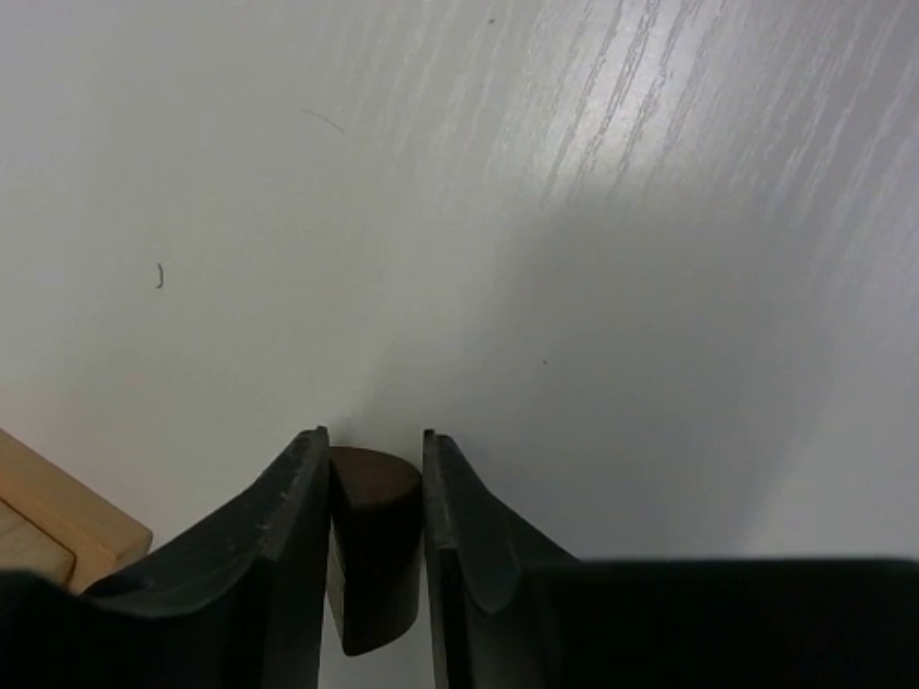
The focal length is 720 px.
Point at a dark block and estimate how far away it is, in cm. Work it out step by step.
Location: (372, 552)
Edges: (374, 649), (377, 453)
Span in the image = √((377 − 374)² + (649 − 453)²) = 196 px
Physical span ≈ 3.8 cm
Distance from the camera = focal length × physical span / span in the image = 720 × 3.8 / 196 = 14.0 cm
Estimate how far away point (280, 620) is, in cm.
8.9
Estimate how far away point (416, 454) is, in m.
0.155
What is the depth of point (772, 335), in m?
0.132
